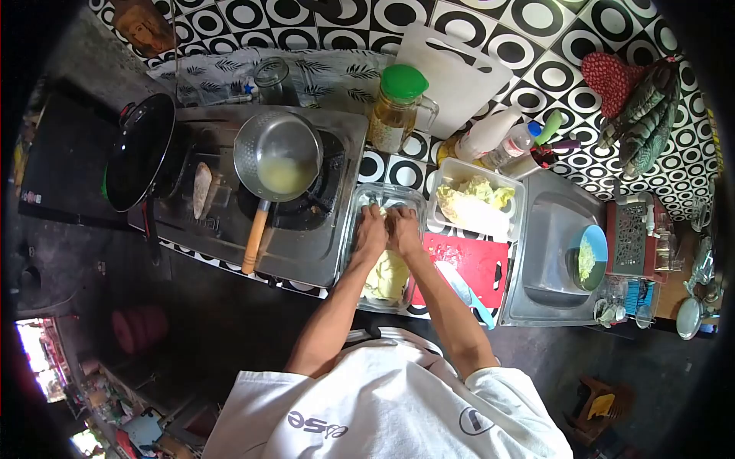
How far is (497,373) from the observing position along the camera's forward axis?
0.839 feet

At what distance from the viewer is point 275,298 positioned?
1.334 metres

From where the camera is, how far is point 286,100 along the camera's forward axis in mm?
515

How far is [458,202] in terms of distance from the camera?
0.452 m

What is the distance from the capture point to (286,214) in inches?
18.09

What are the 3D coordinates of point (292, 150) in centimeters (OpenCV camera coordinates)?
(-15.2, -15.9, 43.4)

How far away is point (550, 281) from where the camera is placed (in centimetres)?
54.2

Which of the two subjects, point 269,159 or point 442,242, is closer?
point 269,159

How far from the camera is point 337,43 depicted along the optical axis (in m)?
0.352

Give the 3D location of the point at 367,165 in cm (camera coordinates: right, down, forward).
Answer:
(-0.3, -17.2, 60.5)

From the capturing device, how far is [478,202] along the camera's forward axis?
0.461m

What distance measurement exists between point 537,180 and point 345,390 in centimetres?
74.9

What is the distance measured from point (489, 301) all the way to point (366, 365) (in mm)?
412

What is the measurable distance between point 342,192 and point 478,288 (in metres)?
0.428

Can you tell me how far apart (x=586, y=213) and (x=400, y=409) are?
2.848 feet

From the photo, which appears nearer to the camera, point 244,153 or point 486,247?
point 244,153

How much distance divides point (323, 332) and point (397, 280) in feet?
0.814

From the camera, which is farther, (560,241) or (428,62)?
(560,241)

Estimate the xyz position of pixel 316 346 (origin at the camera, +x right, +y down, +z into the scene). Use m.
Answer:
(-0.081, 0.179, 0.328)

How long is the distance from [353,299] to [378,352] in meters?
0.105

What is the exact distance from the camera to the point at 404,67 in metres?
0.348
